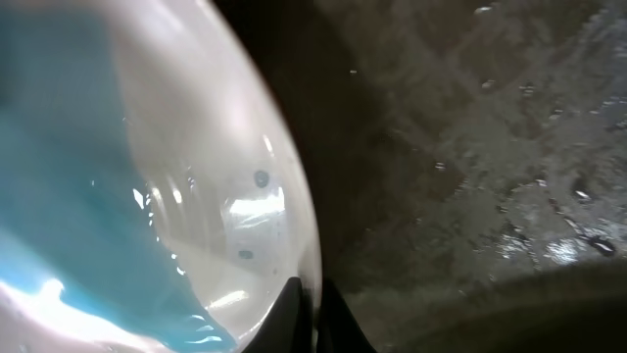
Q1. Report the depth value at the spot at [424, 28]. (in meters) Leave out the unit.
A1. 0.063

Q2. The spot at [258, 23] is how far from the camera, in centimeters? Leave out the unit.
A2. 7.0

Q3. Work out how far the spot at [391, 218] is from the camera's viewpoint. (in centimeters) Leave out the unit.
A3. 8.4

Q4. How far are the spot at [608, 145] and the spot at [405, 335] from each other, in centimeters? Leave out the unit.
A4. 7.5

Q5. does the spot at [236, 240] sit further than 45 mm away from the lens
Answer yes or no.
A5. Yes

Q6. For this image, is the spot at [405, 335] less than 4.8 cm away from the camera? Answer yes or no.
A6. No

